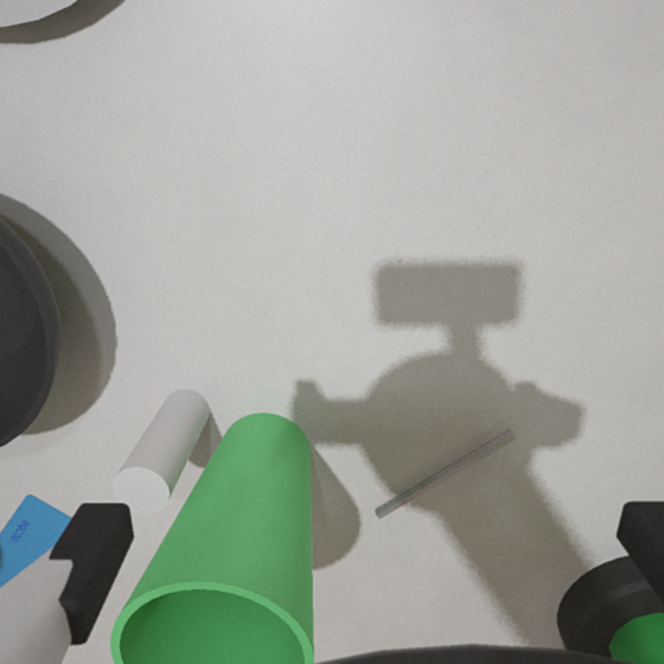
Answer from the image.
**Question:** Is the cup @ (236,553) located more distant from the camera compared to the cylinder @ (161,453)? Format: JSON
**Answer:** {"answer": false}

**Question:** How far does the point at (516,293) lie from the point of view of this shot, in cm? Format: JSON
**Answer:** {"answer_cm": 24.1}

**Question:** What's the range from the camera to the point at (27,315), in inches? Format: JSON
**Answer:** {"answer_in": 9.8}

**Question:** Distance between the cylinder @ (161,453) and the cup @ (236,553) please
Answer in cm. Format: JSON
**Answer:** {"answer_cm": 6.3}

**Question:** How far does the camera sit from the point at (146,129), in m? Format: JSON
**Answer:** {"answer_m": 0.220}

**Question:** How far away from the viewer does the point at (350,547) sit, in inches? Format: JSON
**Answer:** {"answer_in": 11.8}

